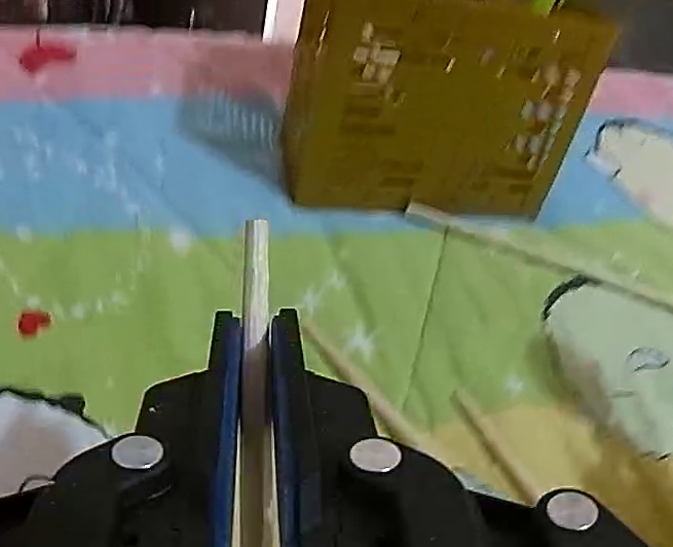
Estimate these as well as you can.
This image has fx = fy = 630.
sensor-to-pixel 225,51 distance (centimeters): 41.8
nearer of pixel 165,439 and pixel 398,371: pixel 165,439
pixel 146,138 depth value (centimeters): 33.9
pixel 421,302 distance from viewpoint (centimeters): 30.0
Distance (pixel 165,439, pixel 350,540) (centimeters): 3.1
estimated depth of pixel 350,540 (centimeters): 7.6
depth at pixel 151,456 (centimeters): 8.0
